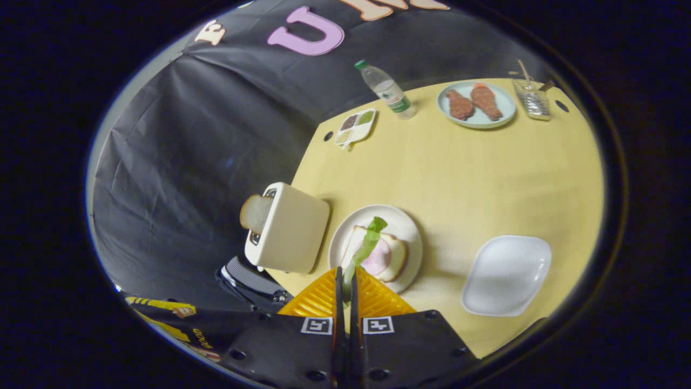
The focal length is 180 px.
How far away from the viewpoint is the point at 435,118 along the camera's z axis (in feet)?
1.210

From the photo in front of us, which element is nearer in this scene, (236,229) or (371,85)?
(371,85)

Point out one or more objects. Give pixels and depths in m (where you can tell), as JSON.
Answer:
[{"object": "small divided sauce dish", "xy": [354, 126], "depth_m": 0.555}, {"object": "cream toaster", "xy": [289, 230], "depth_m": 0.387}, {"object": "white tray", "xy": [506, 275]}, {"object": "water bottle", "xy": [386, 89]}, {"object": "glass", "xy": [532, 97]}, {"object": "yellow table", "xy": [459, 168], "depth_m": 0.292}]

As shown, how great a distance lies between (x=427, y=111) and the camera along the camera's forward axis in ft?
1.294

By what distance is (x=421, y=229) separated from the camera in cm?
29.9

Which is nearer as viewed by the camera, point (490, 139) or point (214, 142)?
point (490, 139)

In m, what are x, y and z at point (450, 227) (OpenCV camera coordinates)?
(0.172, 0.051, 0.265)

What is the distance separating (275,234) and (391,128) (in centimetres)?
44.0

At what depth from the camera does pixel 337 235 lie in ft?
1.291

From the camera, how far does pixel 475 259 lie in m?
0.214

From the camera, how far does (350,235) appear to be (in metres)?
0.380

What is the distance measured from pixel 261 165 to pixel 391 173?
707mm

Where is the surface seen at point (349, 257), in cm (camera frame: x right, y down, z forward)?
(0.0, 12.9, 34.2)

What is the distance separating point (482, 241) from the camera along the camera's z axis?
21.9 cm

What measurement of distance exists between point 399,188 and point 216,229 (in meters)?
0.906

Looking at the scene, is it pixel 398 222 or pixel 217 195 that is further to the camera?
pixel 217 195

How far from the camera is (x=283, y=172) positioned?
900mm

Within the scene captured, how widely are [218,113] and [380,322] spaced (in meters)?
1.023
